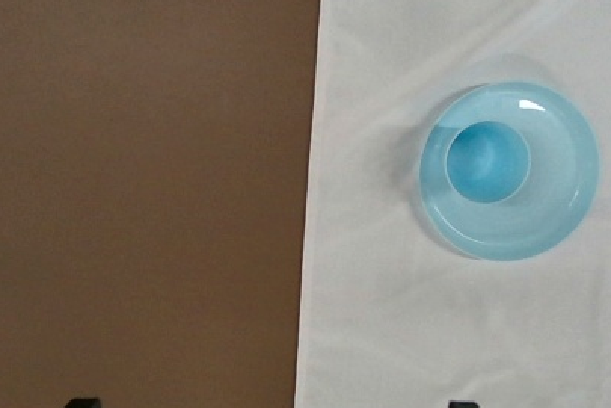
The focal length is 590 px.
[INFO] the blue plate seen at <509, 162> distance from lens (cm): 60.0
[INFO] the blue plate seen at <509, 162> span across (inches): 7.1
